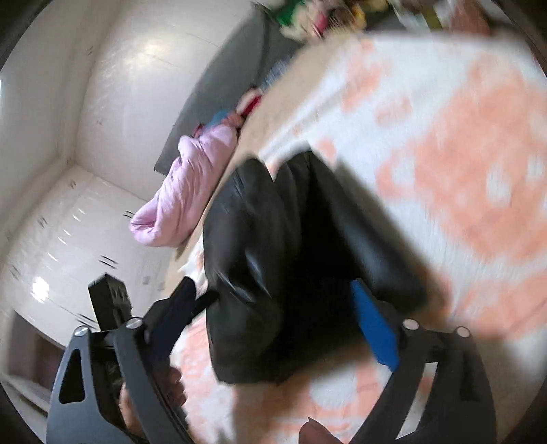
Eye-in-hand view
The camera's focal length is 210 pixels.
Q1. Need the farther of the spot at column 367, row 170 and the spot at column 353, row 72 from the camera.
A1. spot at column 353, row 72

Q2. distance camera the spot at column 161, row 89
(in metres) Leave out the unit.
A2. 1.65

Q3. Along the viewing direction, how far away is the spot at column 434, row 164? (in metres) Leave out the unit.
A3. 0.15

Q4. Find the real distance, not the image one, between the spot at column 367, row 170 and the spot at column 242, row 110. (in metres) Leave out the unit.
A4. 1.52

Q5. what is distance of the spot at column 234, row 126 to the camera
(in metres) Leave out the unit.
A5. 1.35

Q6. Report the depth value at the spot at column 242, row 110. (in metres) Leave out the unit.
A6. 1.45

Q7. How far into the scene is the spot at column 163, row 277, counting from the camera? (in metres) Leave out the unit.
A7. 2.23

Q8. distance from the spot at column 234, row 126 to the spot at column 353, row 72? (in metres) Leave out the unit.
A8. 1.15

